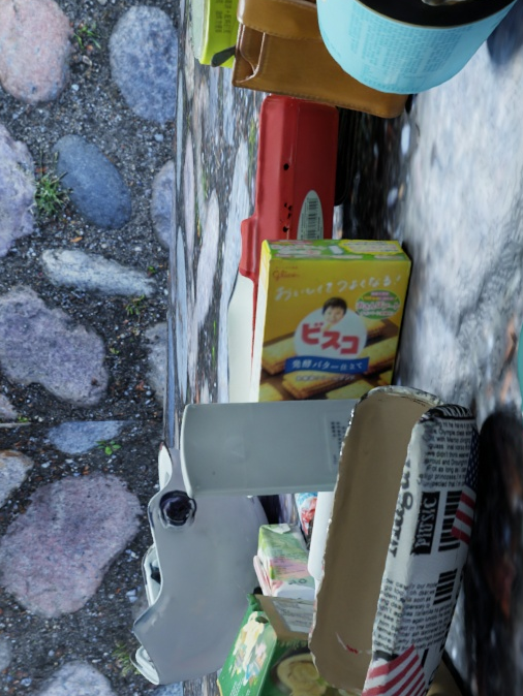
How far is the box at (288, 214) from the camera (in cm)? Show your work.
Edge pixels: (273, 94), (253, 320)
Actual size ≈ 16.2 cm
Apparent size = √((273 - 253)² + (320 - 94)²) = 227 px
Focal length ≈ 950 px
Depth = focal length · actual size / apparent size = 950 · 16.2 / 227 = 67.8 cm
